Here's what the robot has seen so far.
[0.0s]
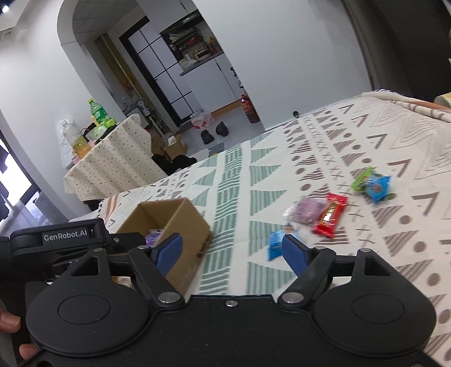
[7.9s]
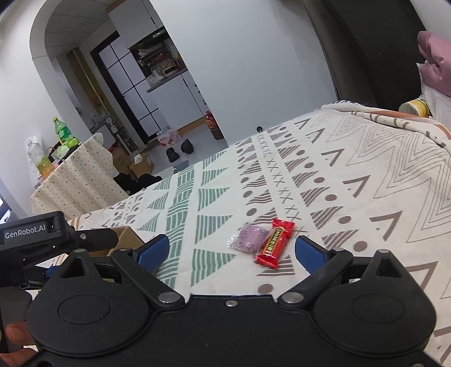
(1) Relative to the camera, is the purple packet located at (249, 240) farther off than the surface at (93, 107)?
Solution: no
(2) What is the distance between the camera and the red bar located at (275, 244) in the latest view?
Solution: 0.260 m
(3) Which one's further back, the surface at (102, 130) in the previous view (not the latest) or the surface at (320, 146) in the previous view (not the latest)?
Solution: the surface at (102, 130) in the previous view (not the latest)
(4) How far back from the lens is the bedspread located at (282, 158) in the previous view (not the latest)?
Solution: 0.453 m
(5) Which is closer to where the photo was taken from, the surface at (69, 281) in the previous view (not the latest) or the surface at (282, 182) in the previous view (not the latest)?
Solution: the surface at (69, 281) in the previous view (not the latest)
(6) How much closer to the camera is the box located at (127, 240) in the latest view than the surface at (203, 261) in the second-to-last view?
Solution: 0.052 m
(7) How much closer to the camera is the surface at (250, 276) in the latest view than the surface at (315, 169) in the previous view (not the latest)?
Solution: 0.123 m
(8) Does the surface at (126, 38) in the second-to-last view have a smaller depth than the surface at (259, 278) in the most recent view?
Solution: no
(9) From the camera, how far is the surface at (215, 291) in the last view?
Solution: 0.252 m
